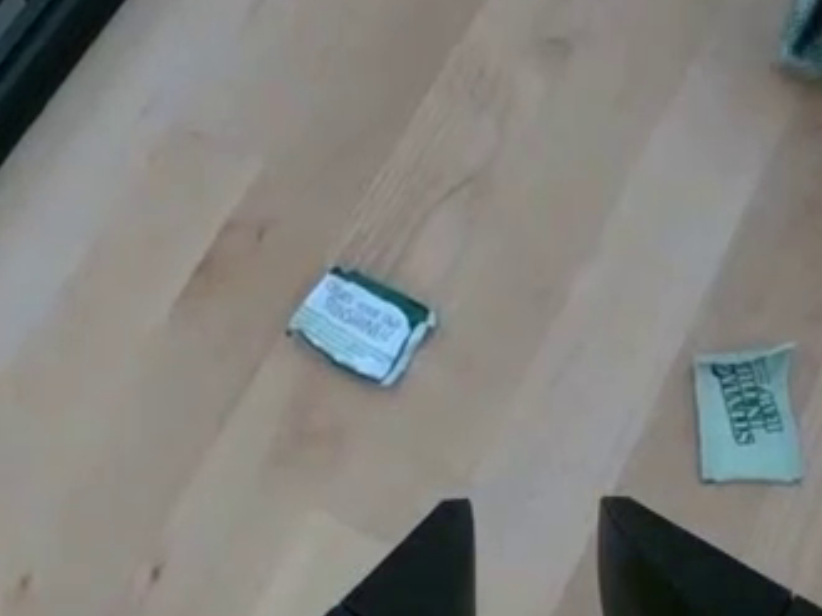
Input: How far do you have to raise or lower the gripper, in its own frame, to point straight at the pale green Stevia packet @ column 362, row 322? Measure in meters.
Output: Down: 0.030 m
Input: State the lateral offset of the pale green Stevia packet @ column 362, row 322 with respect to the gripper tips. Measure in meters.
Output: Left: 0.047 m
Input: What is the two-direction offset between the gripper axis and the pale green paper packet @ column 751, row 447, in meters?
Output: Right: 0.095 m / down: 0.064 m
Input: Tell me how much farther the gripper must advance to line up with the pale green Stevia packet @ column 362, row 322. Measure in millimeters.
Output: 207 mm
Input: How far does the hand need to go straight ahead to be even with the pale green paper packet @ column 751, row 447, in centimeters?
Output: 16.5 cm
